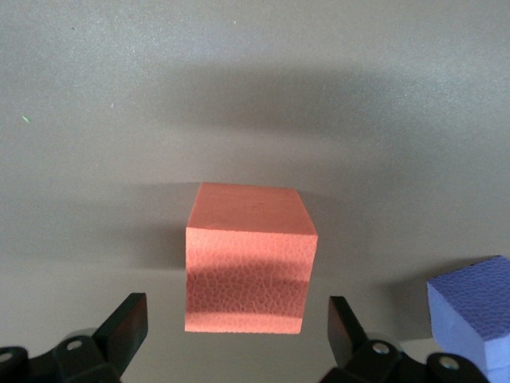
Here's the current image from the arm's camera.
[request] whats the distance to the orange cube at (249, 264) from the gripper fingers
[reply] Approx. 1.4 in
